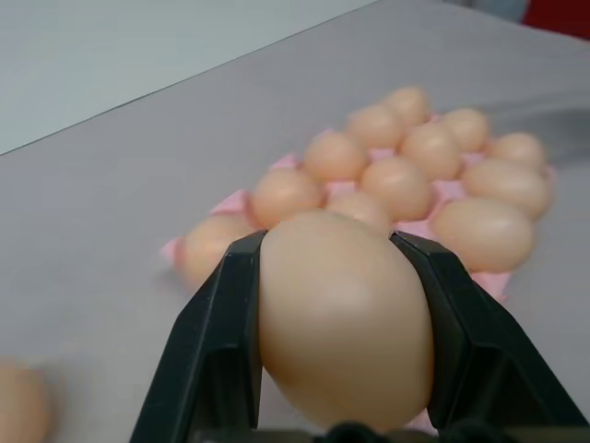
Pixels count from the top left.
[INFO] depth to point (x=288, y=30): 44.5 centimetres
[INFO] distance to point (x=54, y=390) minus distance to the egg seen at (x=17, y=404): 2.3 centimetres
[INFO] 3D distance between the egg seen at (x=17, y=404) and point (x=401, y=119): 24.1 centimetres
[INFO] Euclidean distance point (x=253, y=56) to point (x=54, y=390): 34.7 centimetres
[INFO] point (x=288, y=30) distance from point (x=156, y=129): 25.3 centimetres
[INFO] Euclidean distance point (x=275, y=174) to point (x=126, y=131): 15.3 centimetres
[INFO] measured depth of point (x=401, y=119): 23.9 centimetres
[INFO] point (x=156, y=129) camera range: 27.9 centimetres
